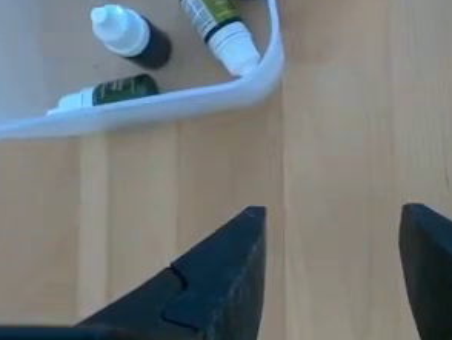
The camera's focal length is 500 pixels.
> From this photo, how wide is the white cap at pixel 120,26?
2.2 centimetres.
> Now find how far the white cap at pixel 120,26 is from the bottle at pixel 205,3.
3.6 centimetres.
